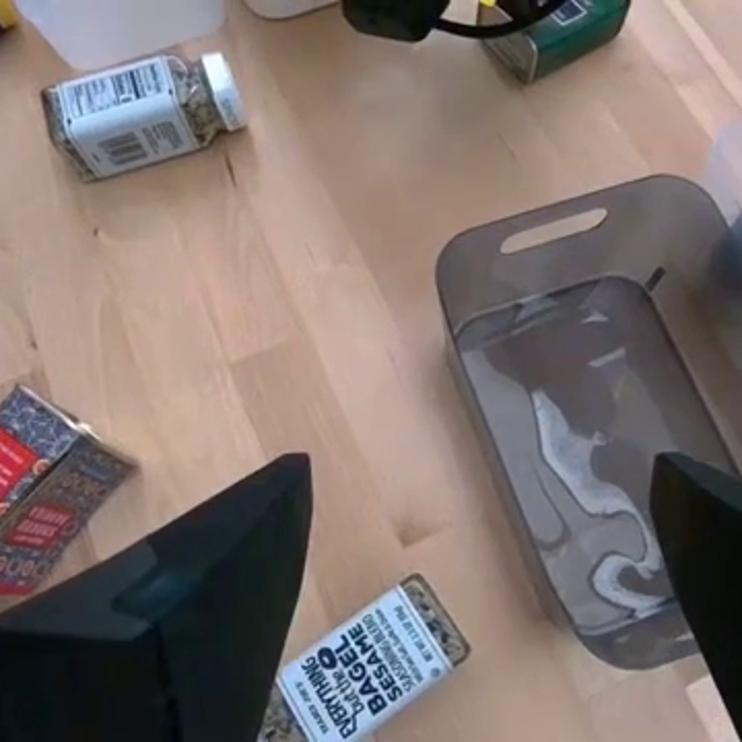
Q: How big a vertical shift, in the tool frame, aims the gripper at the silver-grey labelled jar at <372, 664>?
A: down by 6.1 inches
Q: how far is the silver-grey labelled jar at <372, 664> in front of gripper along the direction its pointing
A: 4.8 inches
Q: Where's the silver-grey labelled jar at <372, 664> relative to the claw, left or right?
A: left
